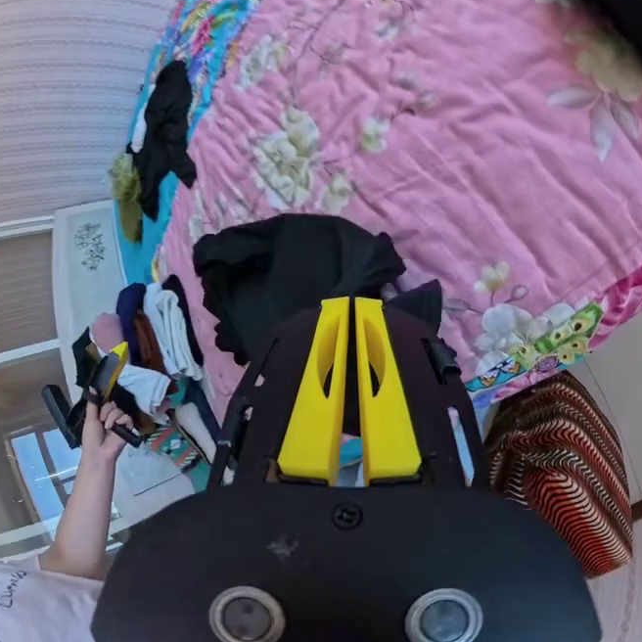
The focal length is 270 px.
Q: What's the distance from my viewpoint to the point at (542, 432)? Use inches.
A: 17.2
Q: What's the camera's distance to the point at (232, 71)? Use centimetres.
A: 48.7
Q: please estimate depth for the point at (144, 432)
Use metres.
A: 0.765
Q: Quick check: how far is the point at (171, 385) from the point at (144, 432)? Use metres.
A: 0.185
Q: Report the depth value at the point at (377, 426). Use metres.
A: 0.068
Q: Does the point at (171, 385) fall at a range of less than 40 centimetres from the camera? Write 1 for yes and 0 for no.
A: 0
